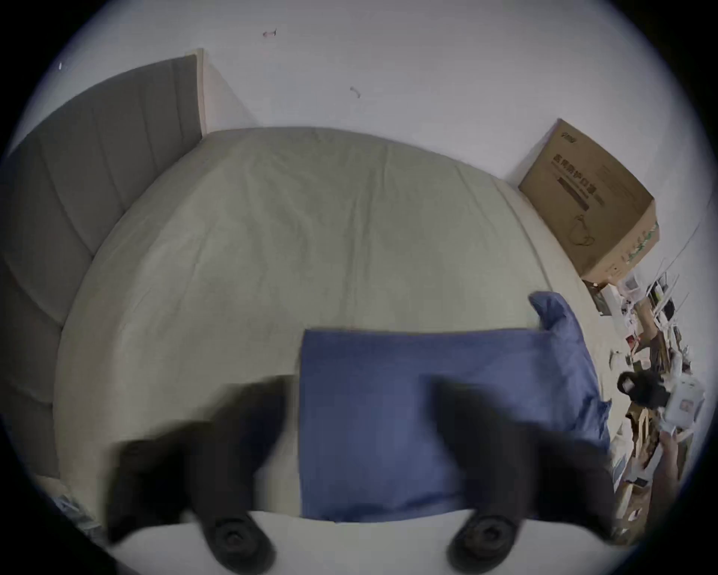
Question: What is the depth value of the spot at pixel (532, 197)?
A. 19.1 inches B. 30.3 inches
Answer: B. 30.3 inches

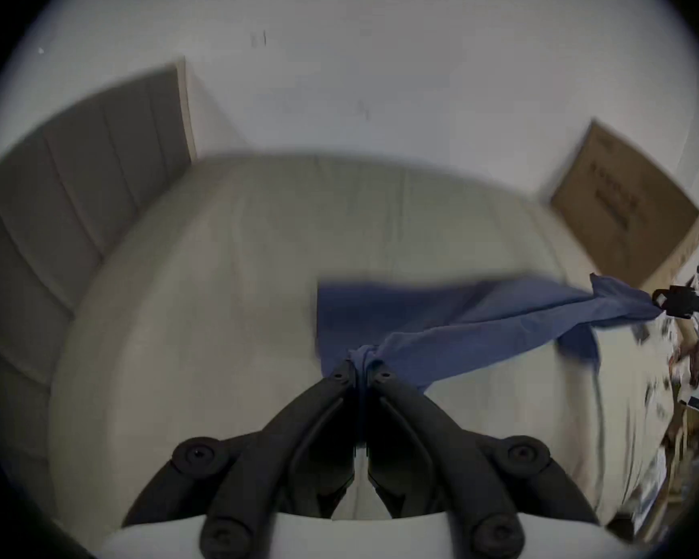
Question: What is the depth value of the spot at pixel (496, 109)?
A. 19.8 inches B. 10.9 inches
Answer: A. 19.8 inches

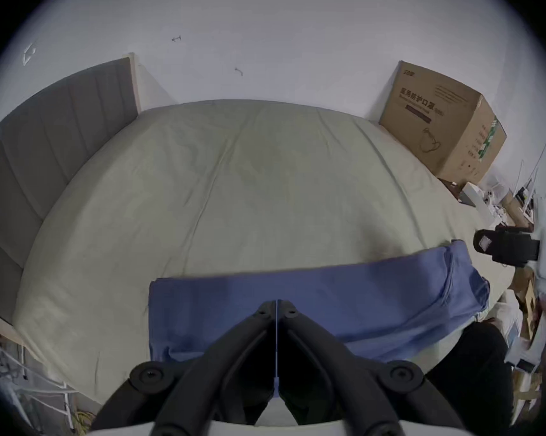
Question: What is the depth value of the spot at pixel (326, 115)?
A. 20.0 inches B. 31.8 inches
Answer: B. 31.8 inches

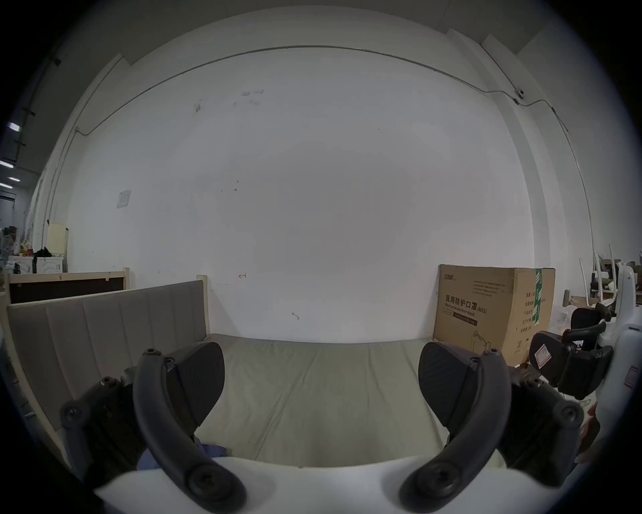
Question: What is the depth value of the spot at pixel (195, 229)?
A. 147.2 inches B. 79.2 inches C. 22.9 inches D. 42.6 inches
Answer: D. 42.6 inches

